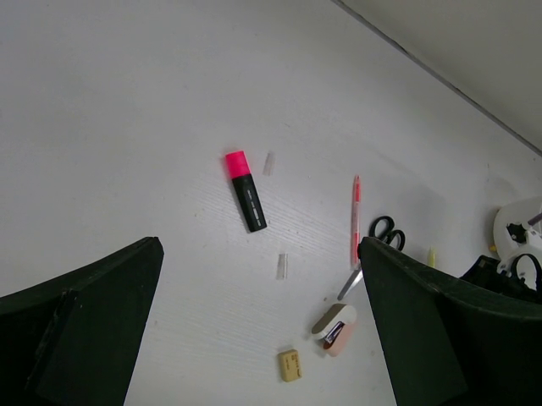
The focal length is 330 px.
is the surface at (55, 154) more distant from the lens than the surface at (271, 202)
(yes/no) no
For my depth test, please say which of the surface at (495, 165) and the surface at (70, 151) is the farther object. surface at (495, 165)
what depth is the surface at (41, 65) at
(Unit: cm) Just the number. 36.2
What's the distance to the surface at (148, 366) from the camera position (cm)? Just the number. 34.9
Tell me how far into the scene the surface at (238, 159) sits, measured from the camera. (Unit: cm) Just the number. 42.1
Based on this photo, what's the distance between the surface at (495, 165) and the surface at (55, 154) (cm)? Just the number. 76.8
